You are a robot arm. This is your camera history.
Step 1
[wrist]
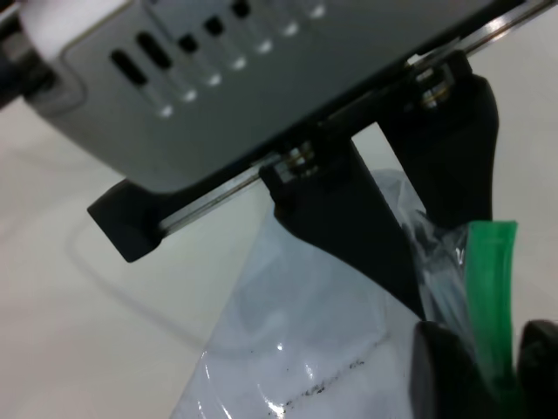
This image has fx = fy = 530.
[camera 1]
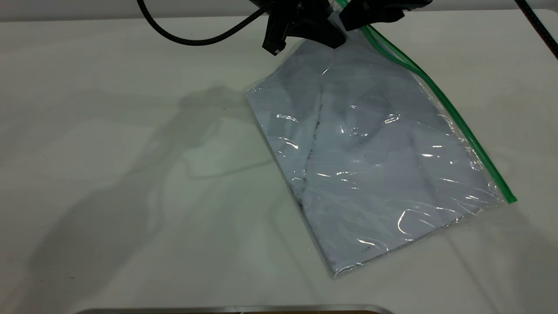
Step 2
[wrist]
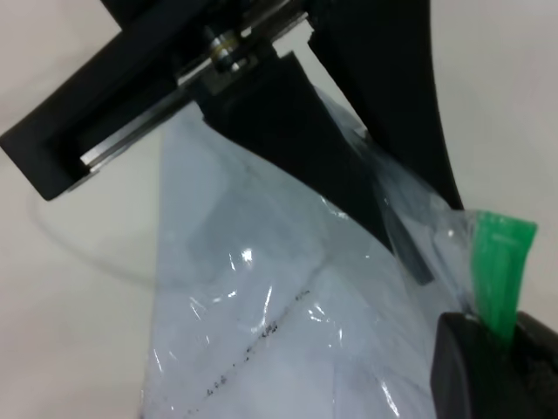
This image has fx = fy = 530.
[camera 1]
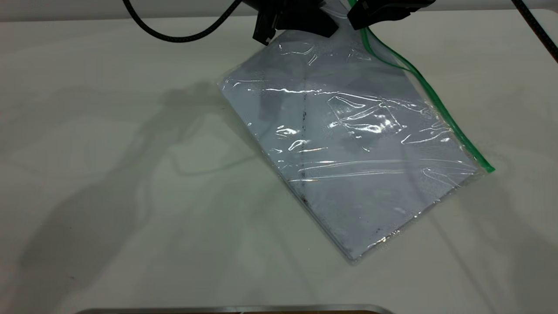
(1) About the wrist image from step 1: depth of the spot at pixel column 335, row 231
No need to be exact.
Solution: 14 centimetres
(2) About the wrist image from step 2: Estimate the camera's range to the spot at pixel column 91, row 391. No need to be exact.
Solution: 30 centimetres
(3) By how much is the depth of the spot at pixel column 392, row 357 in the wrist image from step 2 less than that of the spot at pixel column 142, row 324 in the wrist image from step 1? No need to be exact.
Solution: 4 centimetres
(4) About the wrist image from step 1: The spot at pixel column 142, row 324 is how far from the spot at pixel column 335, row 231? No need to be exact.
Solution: 22 centimetres
